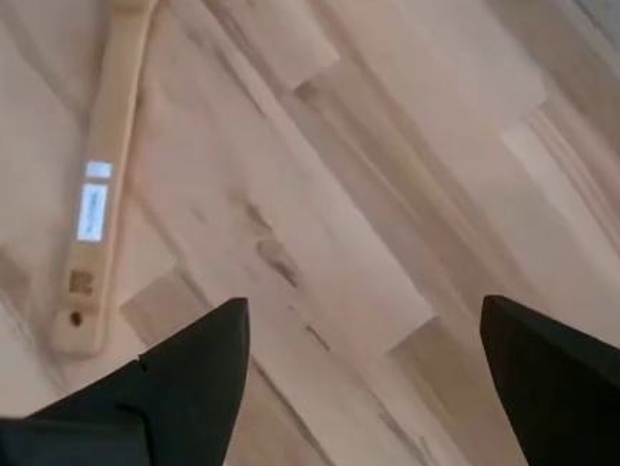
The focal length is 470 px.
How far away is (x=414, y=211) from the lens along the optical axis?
9.78 inches

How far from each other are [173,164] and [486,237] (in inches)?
6.79

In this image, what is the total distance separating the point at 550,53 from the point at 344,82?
0.12 m

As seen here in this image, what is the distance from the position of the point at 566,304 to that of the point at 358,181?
5.06 inches

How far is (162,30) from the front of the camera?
0.26 meters

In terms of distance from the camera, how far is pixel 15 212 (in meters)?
0.25

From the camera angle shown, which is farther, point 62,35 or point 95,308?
point 62,35

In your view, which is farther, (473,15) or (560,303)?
(473,15)

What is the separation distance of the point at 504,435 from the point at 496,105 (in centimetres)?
17.6

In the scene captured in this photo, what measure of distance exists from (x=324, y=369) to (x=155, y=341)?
8.8 centimetres

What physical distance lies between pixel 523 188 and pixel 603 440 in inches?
8.11

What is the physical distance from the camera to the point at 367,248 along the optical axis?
0.25 m

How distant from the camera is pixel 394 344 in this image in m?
0.24

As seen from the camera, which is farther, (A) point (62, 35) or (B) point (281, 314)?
(A) point (62, 35)

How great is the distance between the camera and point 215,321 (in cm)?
9.0

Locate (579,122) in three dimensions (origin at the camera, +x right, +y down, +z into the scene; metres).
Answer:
(0.151, -0.062, 0.253)

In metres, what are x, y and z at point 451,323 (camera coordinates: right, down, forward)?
(0.074, 0.047, 0.240)

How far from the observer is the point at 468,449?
23.1 cm

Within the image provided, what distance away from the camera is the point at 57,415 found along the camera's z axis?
5.8cm

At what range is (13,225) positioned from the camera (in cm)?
25.0

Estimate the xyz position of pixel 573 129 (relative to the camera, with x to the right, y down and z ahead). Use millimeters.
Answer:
(148, -58, 253)
